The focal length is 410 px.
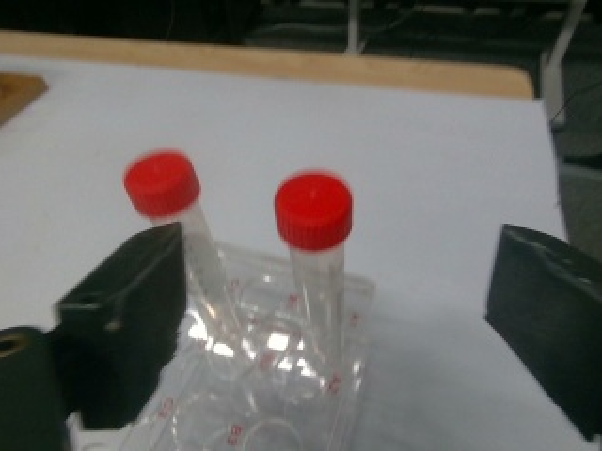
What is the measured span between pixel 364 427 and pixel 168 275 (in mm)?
145

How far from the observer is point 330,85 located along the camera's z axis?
1.266 feet

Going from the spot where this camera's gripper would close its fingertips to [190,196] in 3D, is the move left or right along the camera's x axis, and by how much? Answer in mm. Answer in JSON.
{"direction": "left", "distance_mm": 41}

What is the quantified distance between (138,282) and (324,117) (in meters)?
0.305

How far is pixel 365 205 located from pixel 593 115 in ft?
4.652

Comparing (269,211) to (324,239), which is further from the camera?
(269,211)

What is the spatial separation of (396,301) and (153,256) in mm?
175

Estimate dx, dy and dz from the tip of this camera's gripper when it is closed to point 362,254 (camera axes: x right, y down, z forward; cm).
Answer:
(3.0, 1.1, 13.9)

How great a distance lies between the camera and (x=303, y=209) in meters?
0.105

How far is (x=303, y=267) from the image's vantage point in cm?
11.9

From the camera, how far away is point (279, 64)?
1.519 ft

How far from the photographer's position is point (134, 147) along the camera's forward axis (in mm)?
343

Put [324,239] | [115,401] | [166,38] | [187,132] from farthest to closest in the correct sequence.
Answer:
[166,38]
[187,132]
[324,239]
[115,401]

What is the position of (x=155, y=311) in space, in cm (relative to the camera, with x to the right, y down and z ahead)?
(-2.7, 1.6, 7.5)

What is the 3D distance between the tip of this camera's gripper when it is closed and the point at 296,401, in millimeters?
110

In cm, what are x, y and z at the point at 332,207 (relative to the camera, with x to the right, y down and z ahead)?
(0.8, -0.5, 10.5)

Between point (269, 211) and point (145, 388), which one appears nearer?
point (145, 388)

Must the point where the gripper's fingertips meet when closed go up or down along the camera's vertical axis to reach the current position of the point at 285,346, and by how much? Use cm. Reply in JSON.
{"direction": "down", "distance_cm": 5.6}

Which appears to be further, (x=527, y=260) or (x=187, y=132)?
(x=187, y=132)

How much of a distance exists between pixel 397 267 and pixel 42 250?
0.765 feet

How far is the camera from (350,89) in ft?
1.247

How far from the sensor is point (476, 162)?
0.299m

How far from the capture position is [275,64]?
463 mm

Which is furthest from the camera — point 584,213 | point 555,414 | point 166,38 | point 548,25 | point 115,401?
point 548,25

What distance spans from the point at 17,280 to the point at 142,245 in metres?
0.231

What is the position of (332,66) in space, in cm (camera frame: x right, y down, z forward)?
(3.4, -17.5, 44.9)

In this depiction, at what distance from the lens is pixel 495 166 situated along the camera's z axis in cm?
29.5
